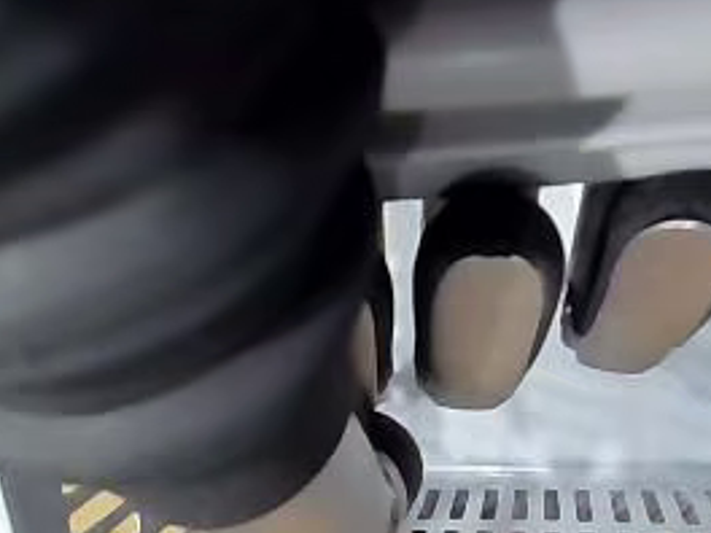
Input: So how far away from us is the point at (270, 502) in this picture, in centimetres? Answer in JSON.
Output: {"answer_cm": 8.5}
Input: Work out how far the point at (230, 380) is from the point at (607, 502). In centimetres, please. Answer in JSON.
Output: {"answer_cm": 35.2}
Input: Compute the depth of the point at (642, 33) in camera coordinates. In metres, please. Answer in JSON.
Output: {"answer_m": 0.069}
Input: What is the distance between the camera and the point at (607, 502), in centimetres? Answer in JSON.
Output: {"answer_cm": 37.7}
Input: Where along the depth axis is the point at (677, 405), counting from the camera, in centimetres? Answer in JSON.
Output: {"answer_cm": 39.5}
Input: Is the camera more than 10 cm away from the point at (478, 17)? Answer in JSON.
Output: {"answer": false}
